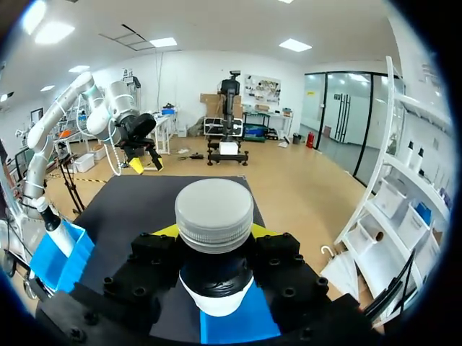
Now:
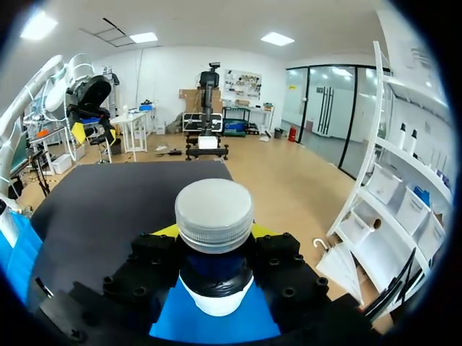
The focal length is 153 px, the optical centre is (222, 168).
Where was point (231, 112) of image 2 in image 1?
[251, 117]
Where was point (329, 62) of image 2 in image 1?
[346, 68]
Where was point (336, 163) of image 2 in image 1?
[351, 171]
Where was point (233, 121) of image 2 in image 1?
[253, 126]
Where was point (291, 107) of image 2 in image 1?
[310, 112]
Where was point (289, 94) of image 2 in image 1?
[308, 100]
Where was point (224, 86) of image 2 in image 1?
[244, 91]
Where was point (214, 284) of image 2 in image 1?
moved
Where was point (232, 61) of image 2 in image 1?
[252, 66]
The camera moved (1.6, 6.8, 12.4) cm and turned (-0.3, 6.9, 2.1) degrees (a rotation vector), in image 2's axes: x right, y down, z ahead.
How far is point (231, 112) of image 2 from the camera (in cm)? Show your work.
Same point in image 1: (251, 117)
Lens distortion: small
Corrected for the turn = (251, 117) rotated by (0.3, -6.9, -2.1) degrees = (230, 116)
Parallax in y = 116 - 112 = 4 px, too small to triangulate
Estimated depth ≈ 399.8 cm
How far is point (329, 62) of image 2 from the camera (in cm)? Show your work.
Same point in image 1: (346, 68)
Lens distortion: too large to triangulate
Estimated depth ≈ 231.9 cm
